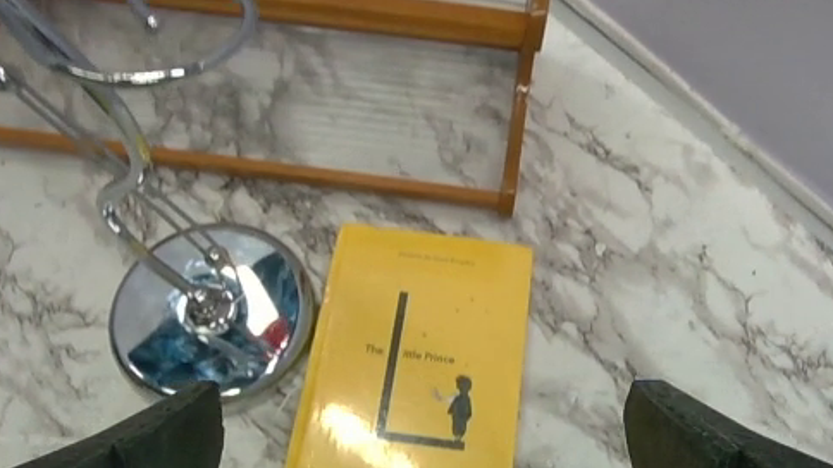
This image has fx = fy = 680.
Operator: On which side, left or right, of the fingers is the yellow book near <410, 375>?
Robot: left
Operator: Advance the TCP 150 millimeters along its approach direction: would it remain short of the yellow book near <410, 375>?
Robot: Yes
